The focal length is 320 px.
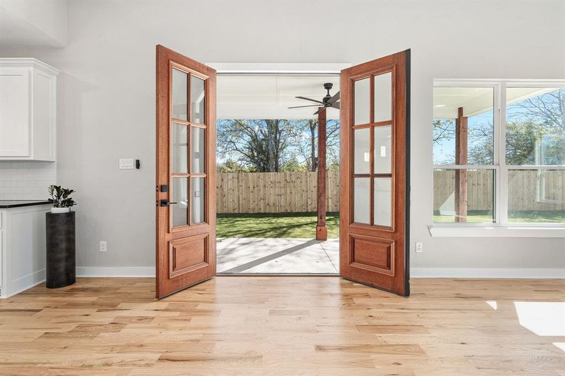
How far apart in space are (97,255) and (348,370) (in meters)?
3.16

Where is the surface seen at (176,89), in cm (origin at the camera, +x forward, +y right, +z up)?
(318, -106, 99)

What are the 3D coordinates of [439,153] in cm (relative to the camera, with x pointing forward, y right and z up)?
(376, 185, 41)

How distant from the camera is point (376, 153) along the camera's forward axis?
3.36 m

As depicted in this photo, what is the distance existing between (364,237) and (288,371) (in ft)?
6.12

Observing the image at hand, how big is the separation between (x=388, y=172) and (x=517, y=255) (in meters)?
1.95

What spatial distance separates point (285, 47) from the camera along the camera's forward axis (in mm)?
3672

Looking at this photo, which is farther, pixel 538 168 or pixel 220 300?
pixel 538 168

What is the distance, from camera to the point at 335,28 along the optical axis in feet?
12.0

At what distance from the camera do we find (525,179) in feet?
12.4

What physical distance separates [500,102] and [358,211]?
2143 millimetres

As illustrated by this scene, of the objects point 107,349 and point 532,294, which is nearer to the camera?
point 107,349

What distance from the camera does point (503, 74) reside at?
3680 mm

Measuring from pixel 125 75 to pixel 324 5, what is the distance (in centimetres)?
244

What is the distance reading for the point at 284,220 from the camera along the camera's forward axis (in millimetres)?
8359

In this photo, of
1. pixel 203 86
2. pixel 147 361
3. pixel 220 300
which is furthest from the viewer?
pixel 203 86

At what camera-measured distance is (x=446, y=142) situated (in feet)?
12.3

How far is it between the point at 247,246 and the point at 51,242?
2.86 m

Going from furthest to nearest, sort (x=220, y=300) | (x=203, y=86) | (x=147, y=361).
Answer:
(x=203, y=86), (x=220, y=300), (x=147, y=361)

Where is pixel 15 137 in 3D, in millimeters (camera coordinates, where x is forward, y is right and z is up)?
(3344, -2810, 531)

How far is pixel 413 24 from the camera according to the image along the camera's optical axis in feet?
12.0

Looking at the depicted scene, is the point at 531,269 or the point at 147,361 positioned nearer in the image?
the point at 147,361

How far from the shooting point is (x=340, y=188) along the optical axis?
11.9 feet
